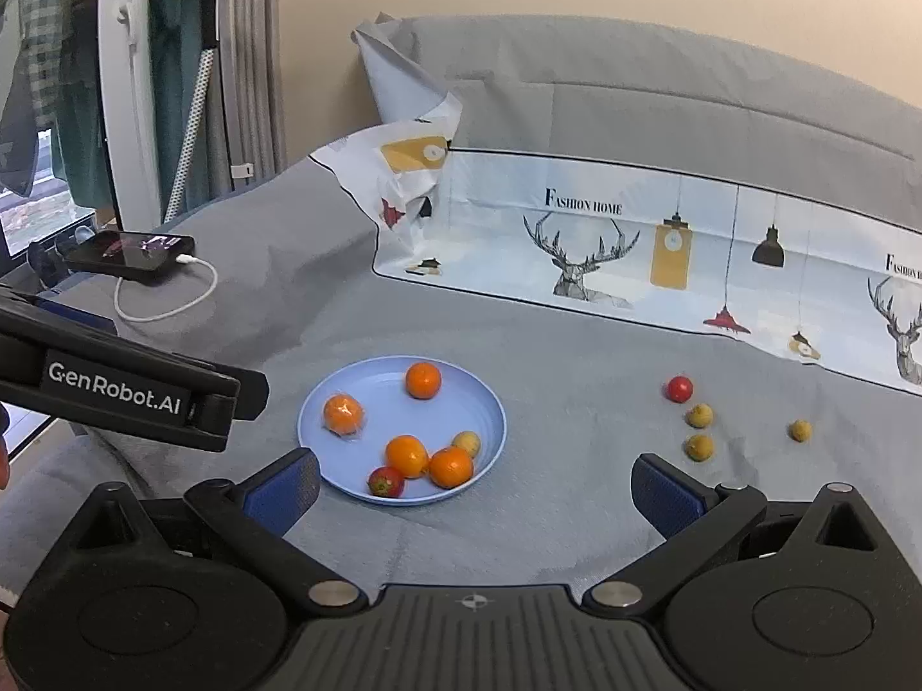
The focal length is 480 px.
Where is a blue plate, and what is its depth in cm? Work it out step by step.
Location: (464, 404)
Opposite edges: (297, 430), (505, 430)
Apparent size = 505 - 297 = 208 px
Actual size ≈ 19.7 cm
Distance from the camera = focal length × actual size / apparent size = 480 × 19.7 / 208 = 45.5 cm
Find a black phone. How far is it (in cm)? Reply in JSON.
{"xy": [143, 257], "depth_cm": 38.5}
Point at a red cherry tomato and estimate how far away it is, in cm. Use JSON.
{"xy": [385, 480], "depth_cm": 37.9}
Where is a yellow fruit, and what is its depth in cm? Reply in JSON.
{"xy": [468, 439], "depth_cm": 43.2}
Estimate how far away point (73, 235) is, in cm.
181.8
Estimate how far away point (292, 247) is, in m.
0.53
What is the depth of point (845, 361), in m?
0.59
